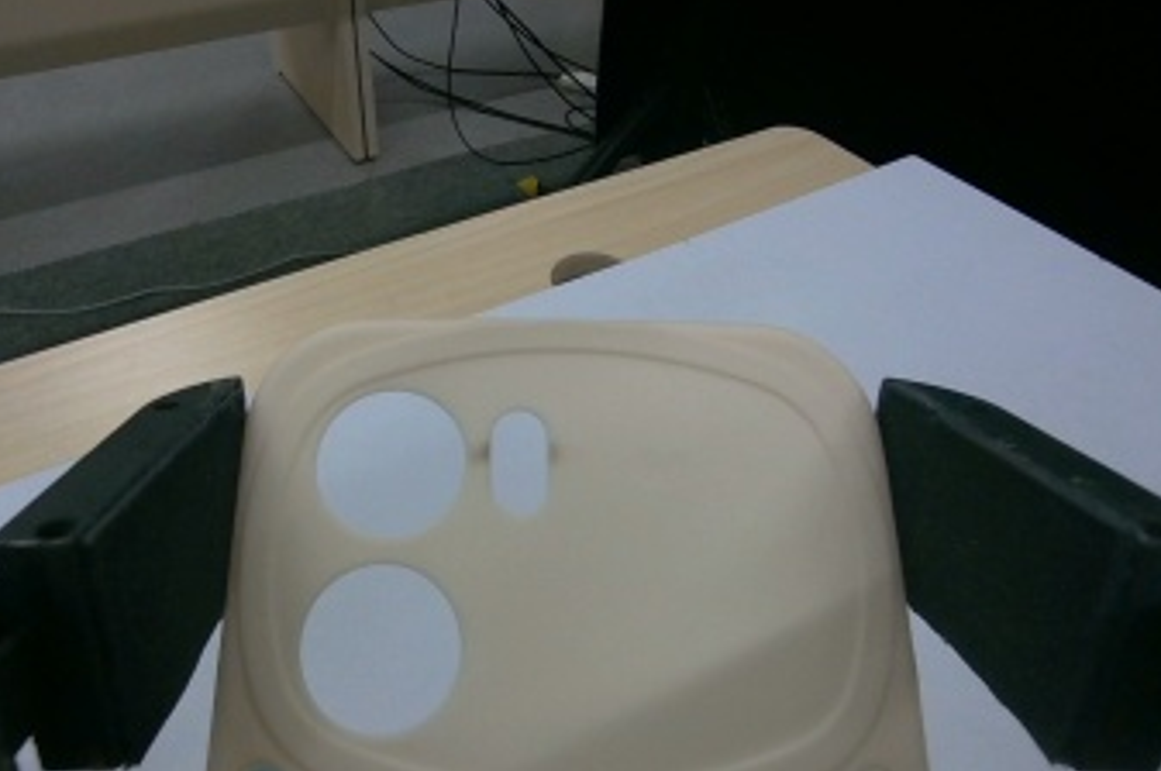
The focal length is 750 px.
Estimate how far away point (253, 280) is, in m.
1.425
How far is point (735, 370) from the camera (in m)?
0.090
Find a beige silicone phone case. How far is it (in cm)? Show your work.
Location: (611, 607)
Edges: (235, 548), (894, 548)
Apparent size = 894 - 235 = 659 px
True size ≈ 7.6 cm
Distance = focal length × true size / apparent size = 750 × 7.6 / 659 = 8.6 cm
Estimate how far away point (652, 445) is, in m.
0.088
